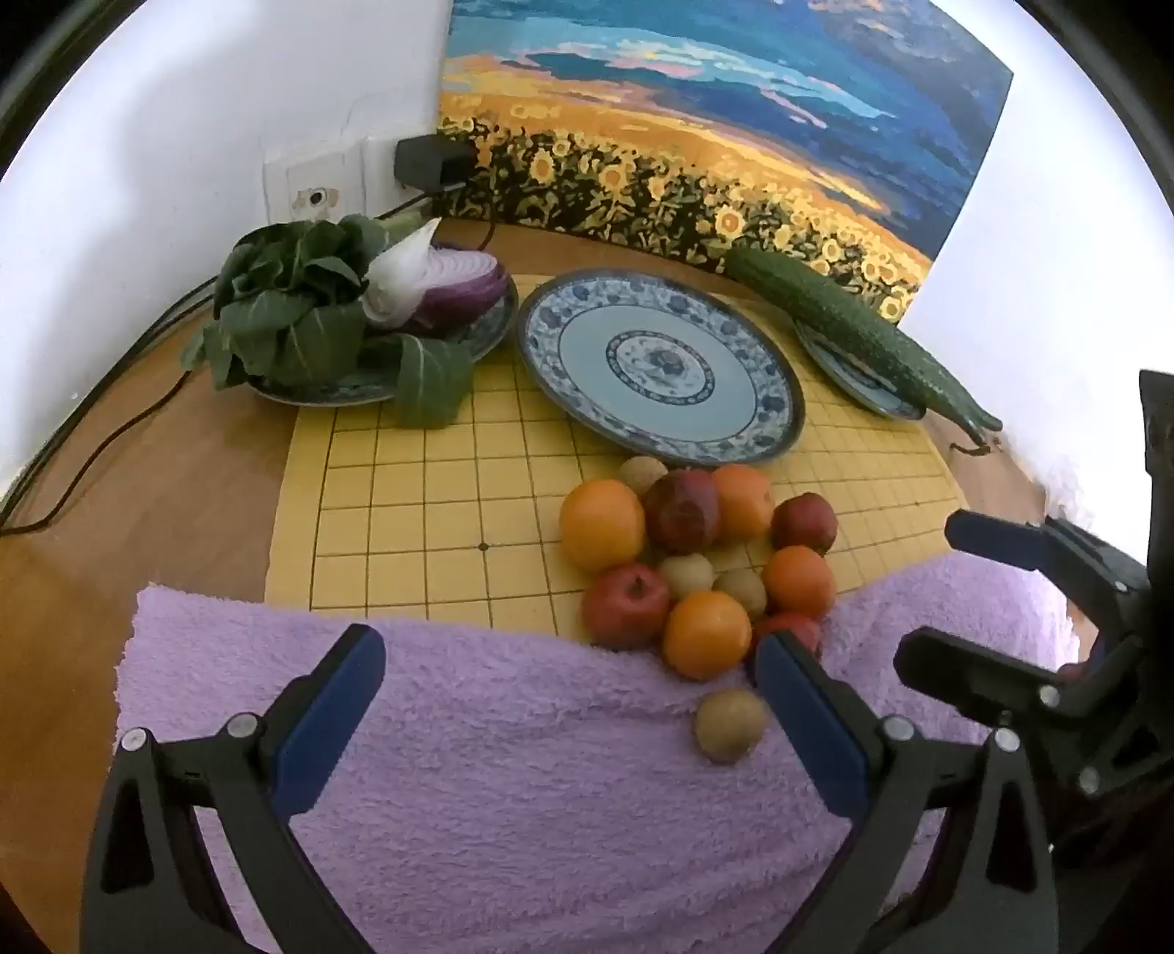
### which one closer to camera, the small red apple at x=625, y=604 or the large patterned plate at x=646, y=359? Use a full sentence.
Of the small red apple at x=625, y=604 and the large patterned plate at x=646, y=359, the one in front from the camera's view is the small red apple.

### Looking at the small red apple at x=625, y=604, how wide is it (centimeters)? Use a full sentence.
The small red apple at x=625, y=604 is roughly 3.0 cm across.

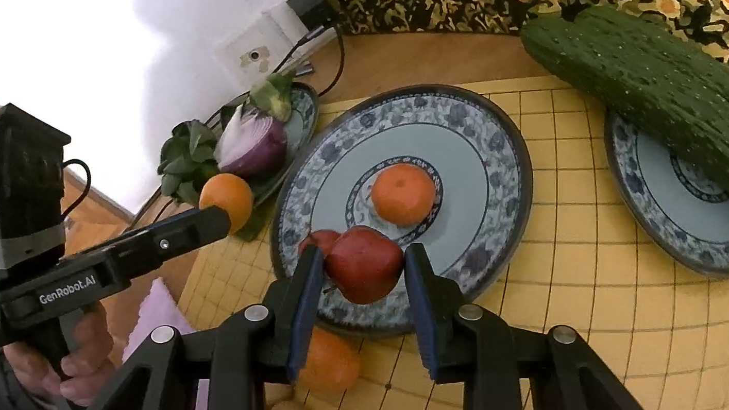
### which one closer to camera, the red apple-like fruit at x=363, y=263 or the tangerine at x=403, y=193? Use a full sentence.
Of the red apple-like fruit at x=363, y=263 and the tangerine at x=403, y=193, the one in front from the camera's view is the red apple-like fruit.

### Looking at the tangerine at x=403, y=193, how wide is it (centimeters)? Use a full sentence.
The tangerine at x=403, y=193 is roughly 3.4 cm across.

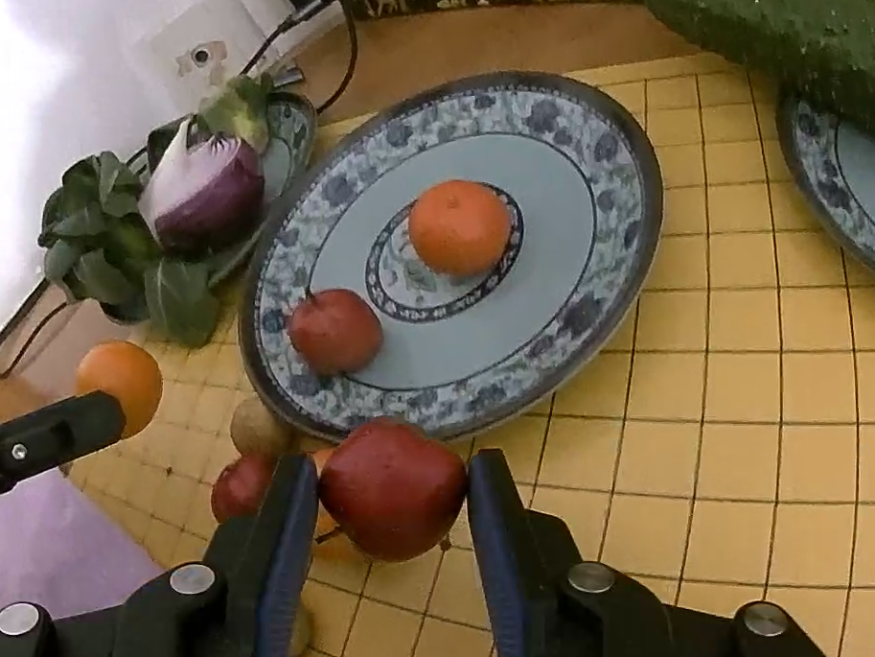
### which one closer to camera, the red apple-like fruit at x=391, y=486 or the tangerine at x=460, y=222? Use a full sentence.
Of the red apple-like fruit at x=391, y=486 and the tangerine at x=460, y=222, the one in front from the camera's view is the red apple-like fruit.

